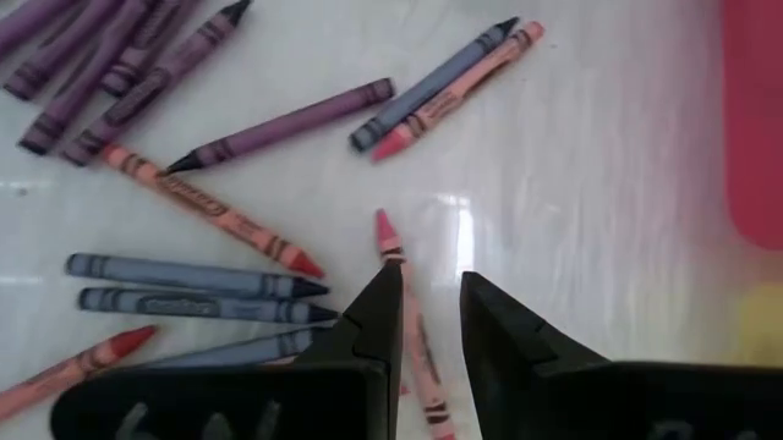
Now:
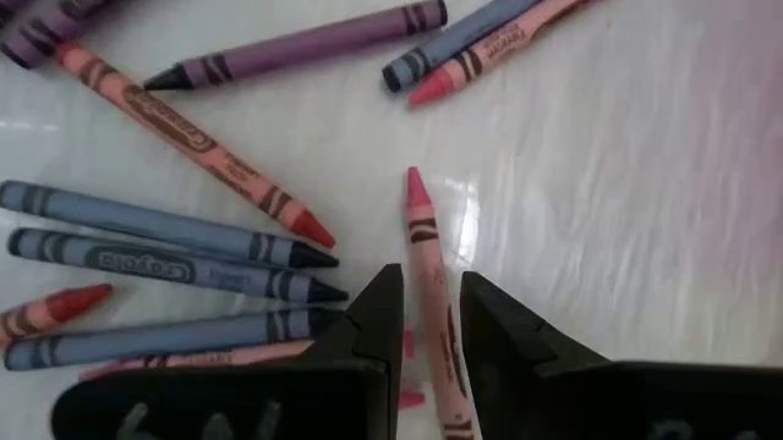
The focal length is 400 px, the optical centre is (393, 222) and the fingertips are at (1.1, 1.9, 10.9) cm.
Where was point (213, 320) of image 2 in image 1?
[235, 345]
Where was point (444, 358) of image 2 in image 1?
[420, 355]
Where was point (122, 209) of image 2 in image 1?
[160, 266]
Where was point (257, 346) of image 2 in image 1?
[272, 361]
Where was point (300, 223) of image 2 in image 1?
[297, 261]
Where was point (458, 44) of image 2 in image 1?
[404, 111]
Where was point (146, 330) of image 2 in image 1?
[184, 358]
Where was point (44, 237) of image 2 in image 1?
[104, 293]
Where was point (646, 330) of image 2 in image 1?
[581, 321]
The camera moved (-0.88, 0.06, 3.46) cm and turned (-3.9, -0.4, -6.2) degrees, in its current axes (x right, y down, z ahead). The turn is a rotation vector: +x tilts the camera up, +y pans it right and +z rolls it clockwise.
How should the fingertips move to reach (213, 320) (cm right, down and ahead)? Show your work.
In image 1: (235, 345)
Lens distortion: small
With the camera's turn undone = (235, 345) rotated by (3.9, 0.4, 6.2) degrees = (230, 298)
Disparity in y = 298 - 320 = -22 px
Pixels from centre = 298 - 222 = 76 px
Depth = (focal length * move down - pixels from centre * move ahead) / disparity = (400 * 0.06 - 76 * 3.46) / (-22) = (24 - 262.96) / (-22) = -238.96 / (-22) = 10.9 cm
Right of the camera = (x - centre x) * depth / focal length = (213 - 393) * 10.9 / 400 = -4.9 cm
Down from the camera = (y - centre y) * depth / focal length = (320 - 222) * 10.9 / 400 = 2.7 cm
Offset = (right, down, depth) - fingertips = (-4.9, 2.7, 10.9) - (1.1, 1.9, 10.9) = (-6.0, 0.8, 0.0) cm
Would the fingertips close on that exact spot? no
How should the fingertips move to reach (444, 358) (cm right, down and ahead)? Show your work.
In image 1: (420, 355)
Lens distortion: small
With the camera's turn undone = (420, 355) rotated by (3.9, 0.4, 6.2) degrees = (409, 328)
Disparity in x = 409 - 444 = -35 px
Pixels from centre = 409 - 393 = 16 px
Depth = (focal length * move right - pixels from centre * move ahead) / disparity = (400 * (-0.88) - 16 * 3.46) / (-35) = (-352 - 55.36) / (-35) = -407.36 / (-35) = 11.6 cm
Right of the camera = (x - centre x) * depth / focal length = (444 - 393) * 11.6 / 400 = 1.5 cm
Down from the camera = (y - centre y) * depth / focal length = (358 - 222) * 11.6 / 400 = 3.9 cm
Offset = (right, down, depth) - fingertips = (1.5, 3.9, 11.6) - (1.1, 1.9, 10.9) = (0.4, 2.0, 0.7) cm
Would the fingertips close on that exact spot? no
